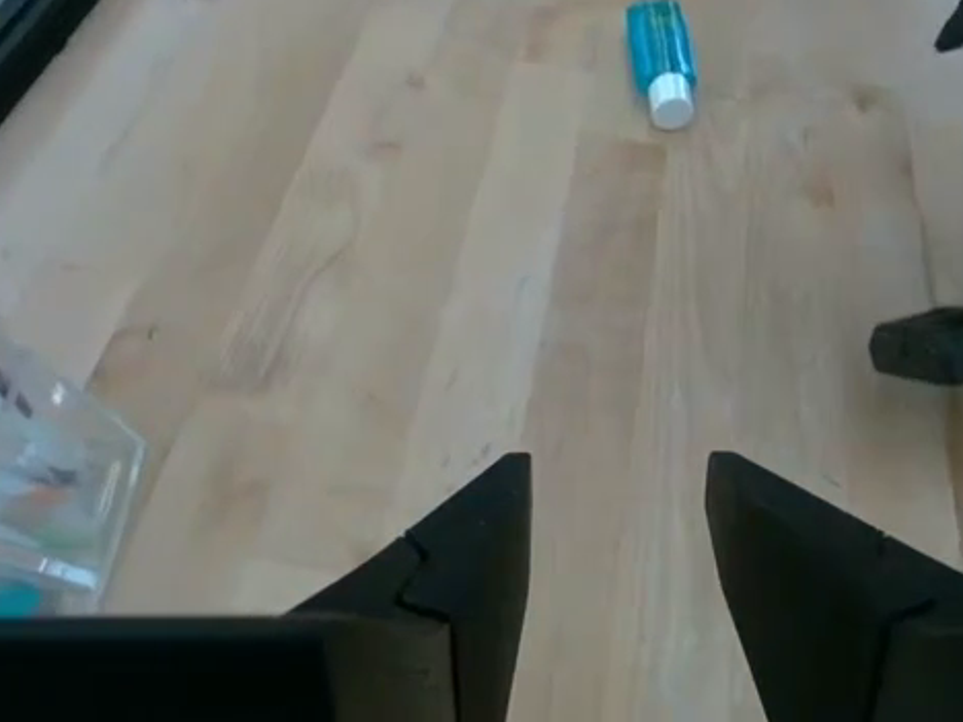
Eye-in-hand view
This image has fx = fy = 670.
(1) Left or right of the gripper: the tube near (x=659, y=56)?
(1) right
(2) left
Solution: 1
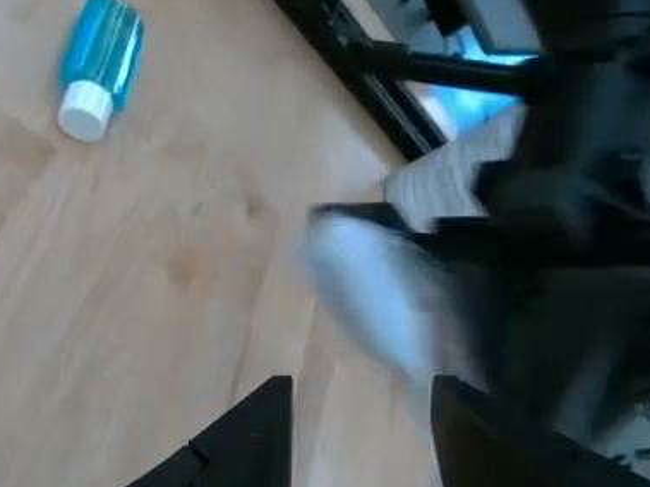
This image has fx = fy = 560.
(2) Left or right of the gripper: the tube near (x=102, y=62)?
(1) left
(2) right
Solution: 1
